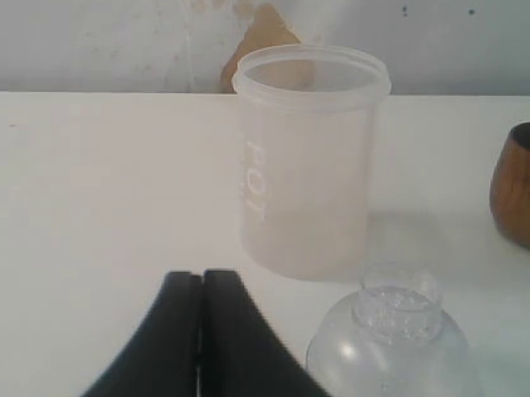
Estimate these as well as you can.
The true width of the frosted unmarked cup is 8.2 cm.
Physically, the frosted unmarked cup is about 16.2 cm in length.
